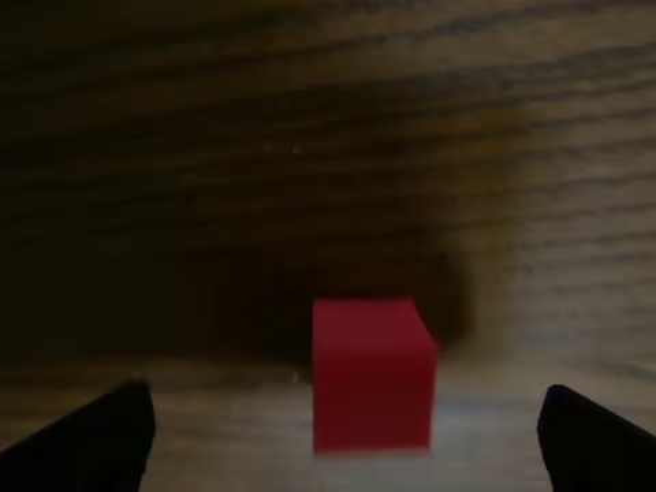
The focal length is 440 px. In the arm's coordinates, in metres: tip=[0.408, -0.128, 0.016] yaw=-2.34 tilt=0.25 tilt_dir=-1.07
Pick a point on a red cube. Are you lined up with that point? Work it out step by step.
Red cube: at (372, 372)
Where the gripper would land: (342, 410)
Offset right in the image: about 0.006 m
Offset up in the image: about 0.011 m
Image right, in the arm's axes = (cos(yaw), sin(yaw)) = (cos(-2.34), sin(-2.34)) = (-0.696, -0.718)
Image up, in the arm's axes = (-sin(yaw), cos(yaw)) = (0.718, -0.696)
Move = offset right * image right + offset up * image up = 0.006 * (-0.696, -0.718) + 0.011 * (0.718, -0.696) = (0.004, -0.012) m
Target = tip + move = (0.408, -0.128) + (0.004, -0.012) = (0.412, -0.140) m
Distance to move = sqrt(0.004^2 + (-0.012)^2) = 0.013 m
Lined up (within 0.02 m)? 0.013 < 0.02, so yes
